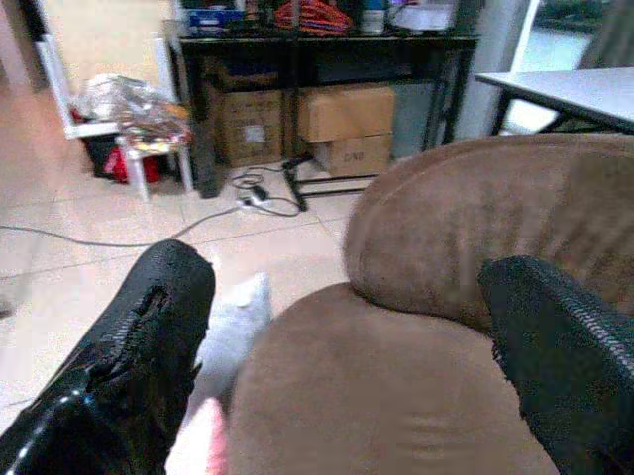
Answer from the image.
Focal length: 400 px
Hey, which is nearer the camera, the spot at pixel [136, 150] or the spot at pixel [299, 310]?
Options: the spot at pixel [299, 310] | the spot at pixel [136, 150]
the spot at pixel [299, 310]
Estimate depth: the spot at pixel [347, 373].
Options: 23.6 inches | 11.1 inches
23.6 inches
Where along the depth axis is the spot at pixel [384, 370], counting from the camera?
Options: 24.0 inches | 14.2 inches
24.0 inches
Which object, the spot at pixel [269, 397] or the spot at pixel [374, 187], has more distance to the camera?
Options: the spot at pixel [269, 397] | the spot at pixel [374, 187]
the spot at pixel [374, 187]
